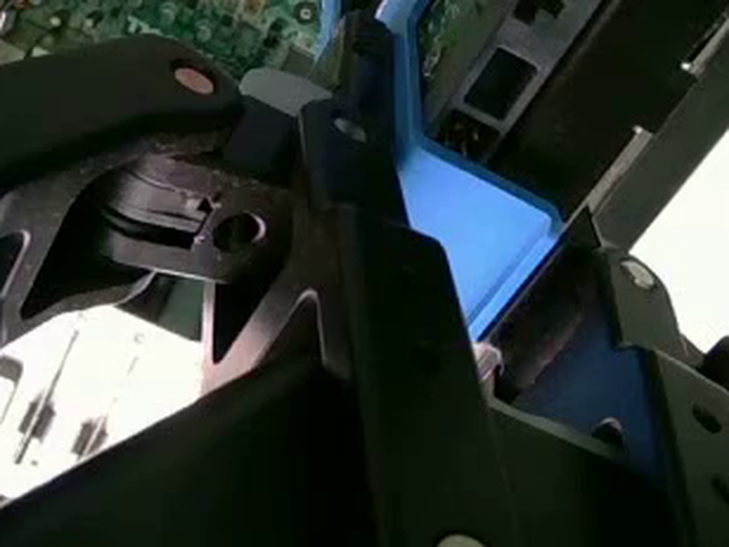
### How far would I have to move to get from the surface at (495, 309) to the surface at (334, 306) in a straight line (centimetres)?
approx. 5.6cm

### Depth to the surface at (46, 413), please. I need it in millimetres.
approx. 610mm

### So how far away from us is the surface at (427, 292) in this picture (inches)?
approx. 3.6in

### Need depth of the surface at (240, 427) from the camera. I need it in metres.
approx. 0.078m

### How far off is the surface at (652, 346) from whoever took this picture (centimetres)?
approx. 11.4cm

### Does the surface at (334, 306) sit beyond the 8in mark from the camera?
nope

